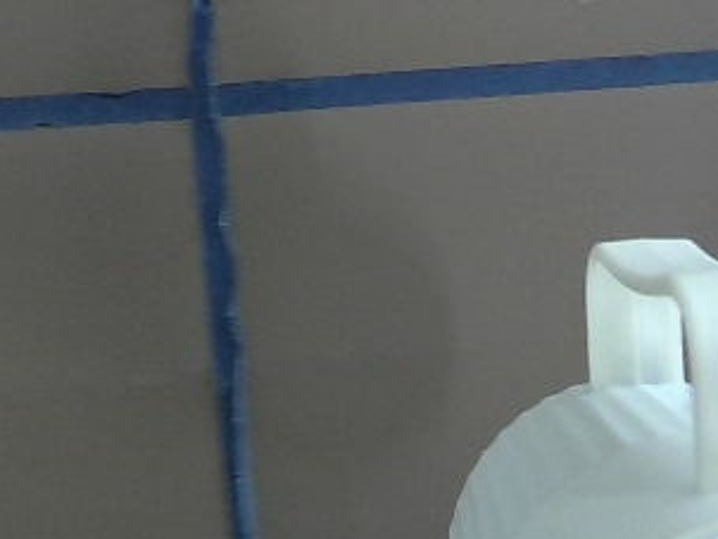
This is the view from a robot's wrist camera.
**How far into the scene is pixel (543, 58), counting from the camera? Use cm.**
Pixel (543, 58) sits about 34.0 cm away.

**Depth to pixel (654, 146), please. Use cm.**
Maybe 34.0 cm.

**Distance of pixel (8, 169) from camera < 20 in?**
Yes

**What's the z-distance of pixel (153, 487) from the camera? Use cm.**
I'd estimate 33.4 cm.

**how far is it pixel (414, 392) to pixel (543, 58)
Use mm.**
Straight line: 111 mm.

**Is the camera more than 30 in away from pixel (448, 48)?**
No

